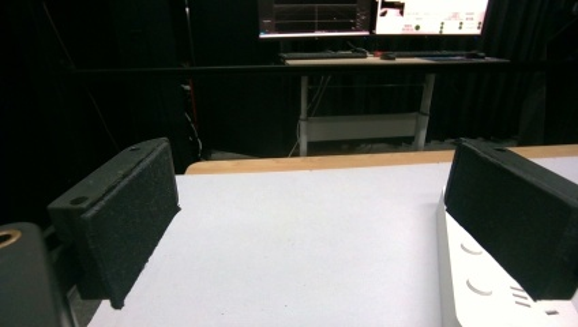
Question: Guess how far the strip at (477, 279) is from the lens.
1: 35.2 cm
2: 107.7 cm
3: 20.1 cm
4: 61.6 cm
Answer: 3

Question: If you stretched a string from the strip at (477, 279) straight to the spot at (89, 96), how long would it be?
1: 235.1 cm
2: 136.2 cm
Answer: 2

Question: the spot at (315, 228) further from lens than the spot at (89, 96)
1: No
2: Yes
Answer: 1

Question: am i right that the spot at (402, 117) is further from camera than the spot at (53, 142)
1: Yes
2: No
Answer: 1

